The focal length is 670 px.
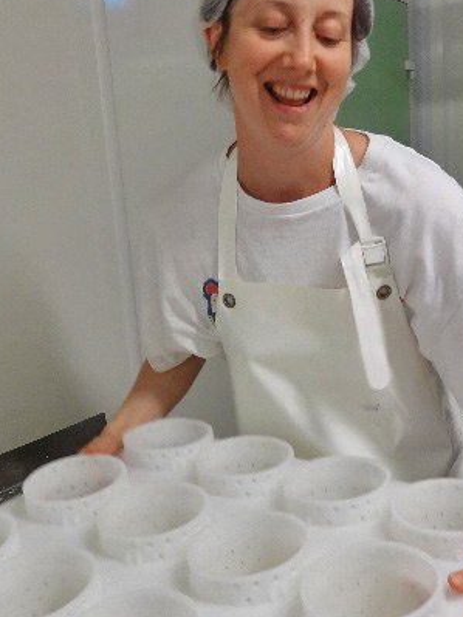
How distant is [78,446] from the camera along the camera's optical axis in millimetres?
1556

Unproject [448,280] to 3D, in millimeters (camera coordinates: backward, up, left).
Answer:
(-1001, 42, -329)

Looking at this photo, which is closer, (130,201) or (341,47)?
(341,47)

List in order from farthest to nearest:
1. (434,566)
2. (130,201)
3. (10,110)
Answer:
(130,201)
(10,110)
(434,566)

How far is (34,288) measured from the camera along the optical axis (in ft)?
4.98

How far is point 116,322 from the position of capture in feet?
5.80

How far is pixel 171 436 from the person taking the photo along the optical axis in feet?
3.94

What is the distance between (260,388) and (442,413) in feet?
1.09

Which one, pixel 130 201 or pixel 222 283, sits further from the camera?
pixel 130 201

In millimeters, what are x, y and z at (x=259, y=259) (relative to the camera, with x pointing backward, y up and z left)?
(-1157, 85, -49)

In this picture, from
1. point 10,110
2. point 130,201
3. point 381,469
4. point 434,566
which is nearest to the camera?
point 434,566

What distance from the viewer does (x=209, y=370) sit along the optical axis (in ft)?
7.13

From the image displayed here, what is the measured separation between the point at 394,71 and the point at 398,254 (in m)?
2.51

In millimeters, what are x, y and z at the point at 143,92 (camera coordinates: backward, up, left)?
(-1843, 584, 235)

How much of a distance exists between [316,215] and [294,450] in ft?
1.40

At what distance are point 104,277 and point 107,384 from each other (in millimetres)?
273

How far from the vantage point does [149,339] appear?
130 centimetres

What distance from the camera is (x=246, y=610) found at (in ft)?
2.36

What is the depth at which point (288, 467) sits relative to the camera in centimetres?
102

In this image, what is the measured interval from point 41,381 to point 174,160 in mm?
781

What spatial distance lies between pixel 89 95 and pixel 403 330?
1.00 meters

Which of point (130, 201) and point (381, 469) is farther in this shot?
point (130, 201)

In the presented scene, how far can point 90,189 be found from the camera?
167 centimetres
